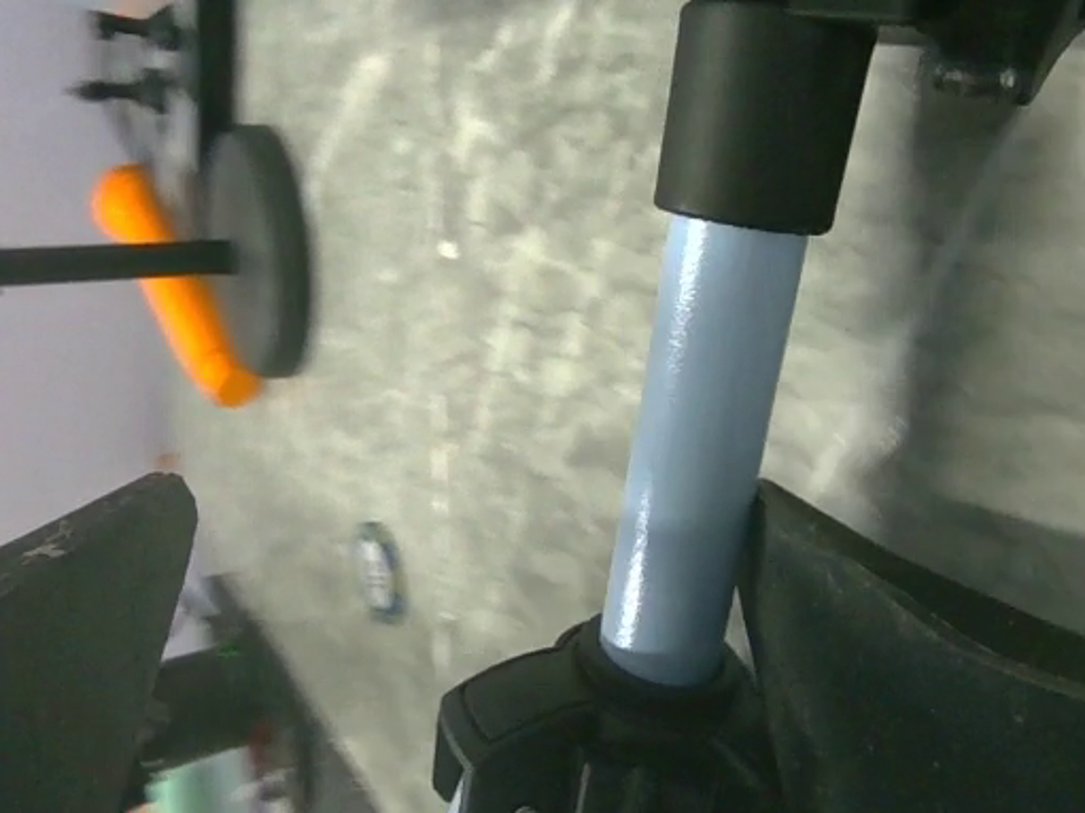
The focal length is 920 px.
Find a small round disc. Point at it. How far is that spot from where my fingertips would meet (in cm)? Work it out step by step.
Where the fingertips would meet: at (452, 494), depth ≈ 14.9 cm
Small round disc: at (255, 217), depth ≈ 38.6 cm
Ahead = object depth - fingertip depth = 38.6 - 14.9 = 23.7 cm
Right of the fingertips ≈ -9.2 cm
Down from the fingertips ≈ -8.6 cm
Straight-line distance = √(ahead² + right² + down²) = √(23.7² + (-9.2)² + (-8.6)²) = 26.8 cm
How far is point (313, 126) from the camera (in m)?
0.355
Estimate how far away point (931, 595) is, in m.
0.093
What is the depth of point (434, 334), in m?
0.286
